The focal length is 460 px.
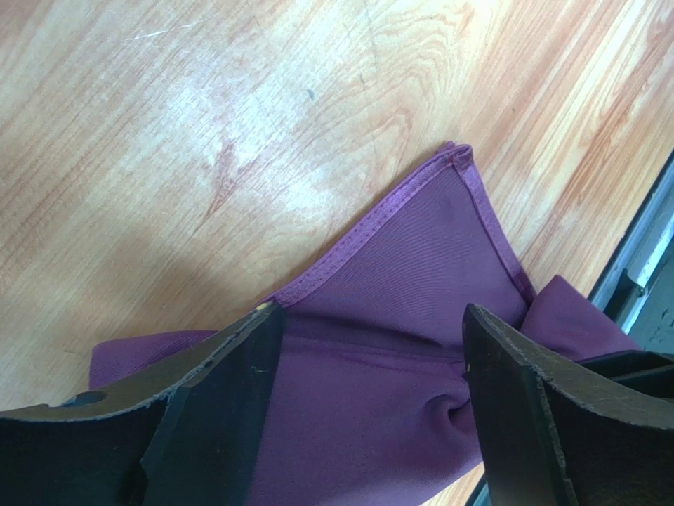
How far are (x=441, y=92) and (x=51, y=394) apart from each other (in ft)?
0.524

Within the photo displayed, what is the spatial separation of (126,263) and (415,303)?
107 mm

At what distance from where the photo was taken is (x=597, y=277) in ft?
0.835

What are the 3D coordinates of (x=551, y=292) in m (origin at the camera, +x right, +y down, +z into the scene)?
(0.105, 0.019, 0.216)

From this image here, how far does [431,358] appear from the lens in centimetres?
19.6

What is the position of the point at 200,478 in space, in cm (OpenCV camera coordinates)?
(-2.5, 4.2, 8.7)

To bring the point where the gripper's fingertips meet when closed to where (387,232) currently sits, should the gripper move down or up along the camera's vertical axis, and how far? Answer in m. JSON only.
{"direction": "up", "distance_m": 0.028}

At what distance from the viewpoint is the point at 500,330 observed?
0.114m

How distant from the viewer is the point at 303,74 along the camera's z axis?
144 mm

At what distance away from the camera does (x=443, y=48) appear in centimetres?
16.8

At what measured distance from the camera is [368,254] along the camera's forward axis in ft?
0.558

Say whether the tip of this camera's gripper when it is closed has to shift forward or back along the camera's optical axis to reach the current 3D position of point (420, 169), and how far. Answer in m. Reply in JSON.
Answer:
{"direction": "forward", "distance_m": 0.024}

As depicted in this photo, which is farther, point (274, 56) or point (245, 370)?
point (274, 56)

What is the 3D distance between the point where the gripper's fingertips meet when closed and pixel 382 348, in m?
0.040

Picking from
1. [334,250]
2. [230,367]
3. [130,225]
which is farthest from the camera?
[334,250]

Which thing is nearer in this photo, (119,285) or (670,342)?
(119,285)

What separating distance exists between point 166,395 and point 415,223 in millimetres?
123

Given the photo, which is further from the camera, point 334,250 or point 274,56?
point 334,250

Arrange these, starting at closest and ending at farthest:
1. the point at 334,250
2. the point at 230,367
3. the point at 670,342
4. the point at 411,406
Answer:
1. the point at 230,367
2. the point at 334,250
3. the point at 411,406
4. the point at 670,342

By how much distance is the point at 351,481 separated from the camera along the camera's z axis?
0.173 metres

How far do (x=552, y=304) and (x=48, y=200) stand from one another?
204 millimetres

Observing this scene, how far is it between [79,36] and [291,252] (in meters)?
0.081

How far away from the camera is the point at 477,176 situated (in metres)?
0.188

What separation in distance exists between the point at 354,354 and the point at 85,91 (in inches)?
4.77

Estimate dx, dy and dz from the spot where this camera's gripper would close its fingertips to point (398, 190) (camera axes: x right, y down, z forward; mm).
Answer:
(13, -44, 22)

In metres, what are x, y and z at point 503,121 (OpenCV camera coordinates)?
(0.072, -0.056, 0.191)

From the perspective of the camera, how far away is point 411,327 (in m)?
0.186
